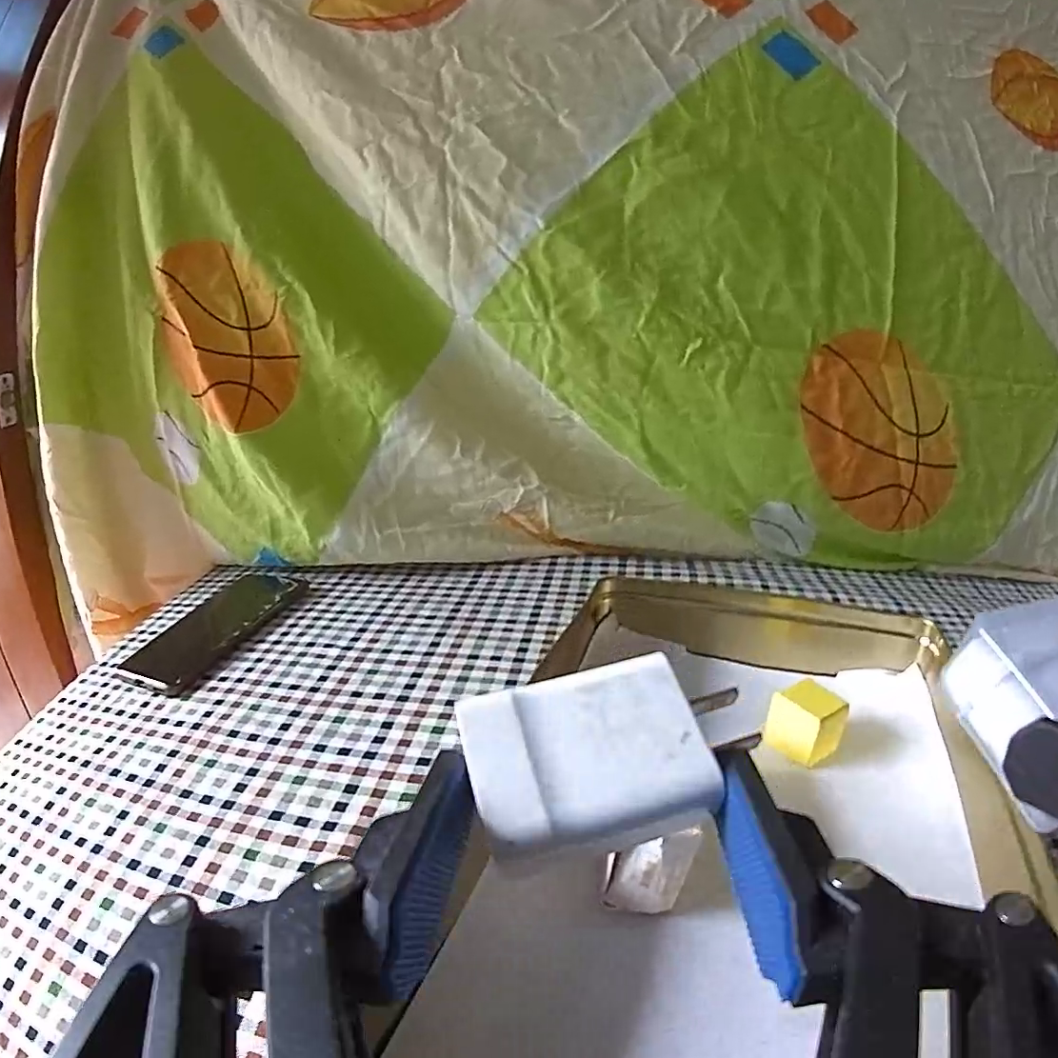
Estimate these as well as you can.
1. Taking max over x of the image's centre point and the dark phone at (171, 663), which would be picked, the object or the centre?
The centre.
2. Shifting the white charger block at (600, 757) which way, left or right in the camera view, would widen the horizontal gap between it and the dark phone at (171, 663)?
Right.
